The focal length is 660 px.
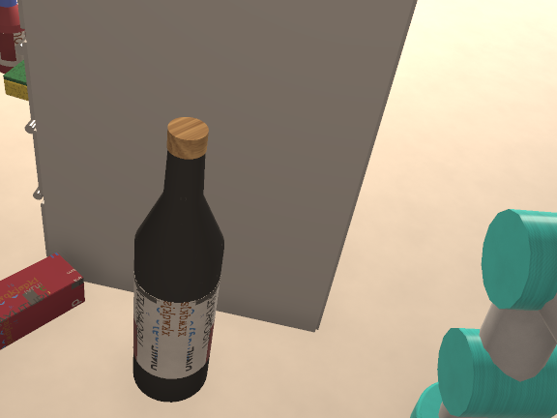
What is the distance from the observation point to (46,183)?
0.670m

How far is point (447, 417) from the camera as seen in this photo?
2.066 feet

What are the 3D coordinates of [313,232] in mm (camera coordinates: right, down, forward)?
(35, 23, 657)

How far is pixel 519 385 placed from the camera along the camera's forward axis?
56.0 cm

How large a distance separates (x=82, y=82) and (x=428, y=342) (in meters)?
0.471

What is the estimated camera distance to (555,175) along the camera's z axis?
1073 mm

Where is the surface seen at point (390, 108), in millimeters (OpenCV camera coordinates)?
(193, -173, 1153)

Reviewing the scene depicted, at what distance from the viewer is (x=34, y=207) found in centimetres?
83.5

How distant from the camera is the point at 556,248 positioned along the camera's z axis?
0.485 meters

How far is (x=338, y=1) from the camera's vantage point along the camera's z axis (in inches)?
19.99

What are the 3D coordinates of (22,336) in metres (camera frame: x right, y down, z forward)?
(-0.265, 0.132, 0.685)

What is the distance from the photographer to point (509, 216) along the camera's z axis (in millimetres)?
516

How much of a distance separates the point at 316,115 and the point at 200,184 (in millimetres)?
126

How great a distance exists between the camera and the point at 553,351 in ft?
1.889
